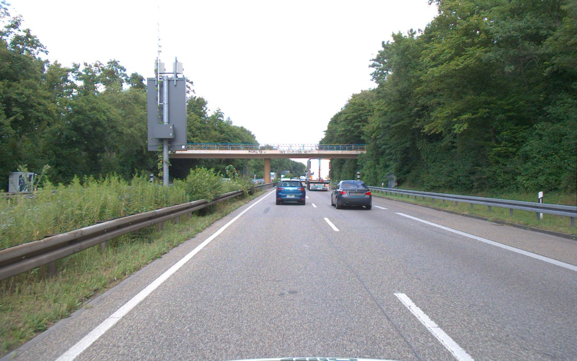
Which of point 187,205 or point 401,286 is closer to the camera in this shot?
point 401,286

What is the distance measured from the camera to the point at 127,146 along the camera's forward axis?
57.1 meters

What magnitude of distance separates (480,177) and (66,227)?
2612cm

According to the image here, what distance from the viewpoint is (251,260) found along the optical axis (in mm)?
9071

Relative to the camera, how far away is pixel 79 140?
42386mm

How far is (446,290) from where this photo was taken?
6788 mm

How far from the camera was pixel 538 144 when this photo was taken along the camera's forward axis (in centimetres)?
2323

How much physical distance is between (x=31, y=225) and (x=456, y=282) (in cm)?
606

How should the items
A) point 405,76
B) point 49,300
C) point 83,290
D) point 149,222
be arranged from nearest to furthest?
point 49,300, point 83,290, point 149,222, point 405,76

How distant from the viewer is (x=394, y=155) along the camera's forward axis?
5404 cm

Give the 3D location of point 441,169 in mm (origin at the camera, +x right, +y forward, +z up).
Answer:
(11380, 37297, 616)

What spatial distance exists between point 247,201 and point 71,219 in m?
23.1

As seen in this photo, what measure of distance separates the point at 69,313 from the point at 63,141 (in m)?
40.5

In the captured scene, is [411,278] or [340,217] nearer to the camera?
[411,278]

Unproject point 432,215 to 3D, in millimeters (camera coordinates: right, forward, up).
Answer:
(6108, 21315, -1587)

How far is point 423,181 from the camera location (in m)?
42.5

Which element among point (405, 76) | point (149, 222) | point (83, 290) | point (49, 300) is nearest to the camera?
point (49, 300)

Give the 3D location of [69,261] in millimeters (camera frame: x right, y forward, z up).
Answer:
(-3504, 7617, -1250)

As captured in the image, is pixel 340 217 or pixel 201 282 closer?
pixel 201 282

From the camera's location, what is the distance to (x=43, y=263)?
584cm

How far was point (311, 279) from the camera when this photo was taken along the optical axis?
750 cm

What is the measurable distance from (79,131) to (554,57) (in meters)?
37.3

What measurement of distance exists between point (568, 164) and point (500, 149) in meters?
5.75
